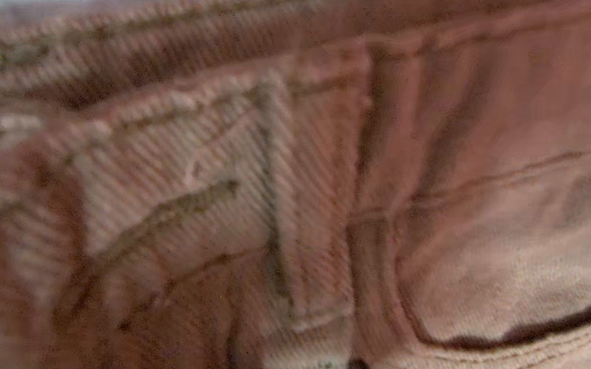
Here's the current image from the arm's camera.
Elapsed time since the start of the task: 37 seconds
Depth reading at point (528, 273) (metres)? Depth: 0.109 meters.
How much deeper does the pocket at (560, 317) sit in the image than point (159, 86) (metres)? 0.054 meters farther.
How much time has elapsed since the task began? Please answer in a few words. 37 seconds
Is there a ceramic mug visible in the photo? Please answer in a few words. No, there is not.
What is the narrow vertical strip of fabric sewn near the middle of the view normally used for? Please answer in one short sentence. It is normally used to hold a belt in place.
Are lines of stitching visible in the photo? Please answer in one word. Yes
